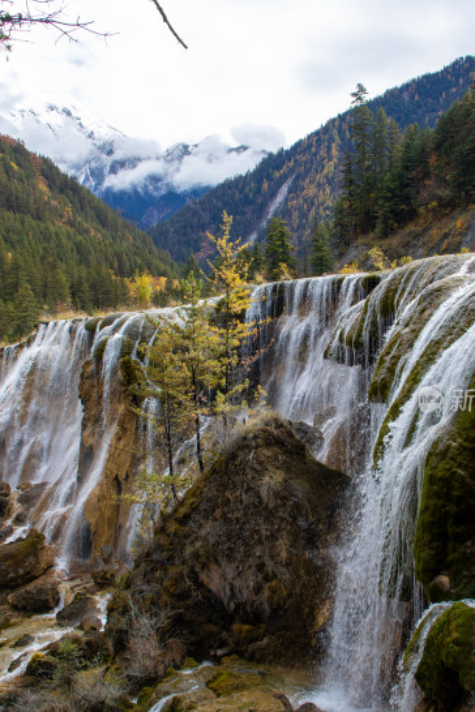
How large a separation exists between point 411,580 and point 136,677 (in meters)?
6.23

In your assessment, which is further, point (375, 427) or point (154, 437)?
point (154, 437)

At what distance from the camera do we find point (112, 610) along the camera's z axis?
12457 millimetres

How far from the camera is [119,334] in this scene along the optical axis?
27086mm

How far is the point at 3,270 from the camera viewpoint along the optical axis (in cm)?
7675

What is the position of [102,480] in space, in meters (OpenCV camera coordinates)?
(-5.95, 5.57, 23.36)

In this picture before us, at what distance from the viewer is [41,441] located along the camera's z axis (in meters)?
30.6

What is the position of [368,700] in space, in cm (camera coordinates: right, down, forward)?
(221, 583, 827)

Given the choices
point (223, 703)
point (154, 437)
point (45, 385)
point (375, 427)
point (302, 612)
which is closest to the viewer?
point (223, 703)

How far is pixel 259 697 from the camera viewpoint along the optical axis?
28.4ft

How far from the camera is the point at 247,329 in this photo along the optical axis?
2166 centimetres

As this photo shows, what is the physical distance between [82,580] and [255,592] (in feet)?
36.4

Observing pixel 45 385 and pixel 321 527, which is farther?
pixel 45 385

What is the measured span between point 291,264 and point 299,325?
3148 centimetres

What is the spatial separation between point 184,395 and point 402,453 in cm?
788

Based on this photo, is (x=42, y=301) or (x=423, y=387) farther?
(x=42, y=301)

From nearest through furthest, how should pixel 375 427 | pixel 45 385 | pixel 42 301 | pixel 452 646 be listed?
pixel 452 646
pixel 375 427
pixel 45 385
pixel 42 301

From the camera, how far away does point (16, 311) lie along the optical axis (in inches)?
2607

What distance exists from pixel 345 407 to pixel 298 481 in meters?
5.29

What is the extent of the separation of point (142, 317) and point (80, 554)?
11903mm

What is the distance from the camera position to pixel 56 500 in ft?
83.6

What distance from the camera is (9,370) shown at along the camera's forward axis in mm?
36459

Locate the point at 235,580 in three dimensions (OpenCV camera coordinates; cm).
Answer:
(-4, 489, 1103)
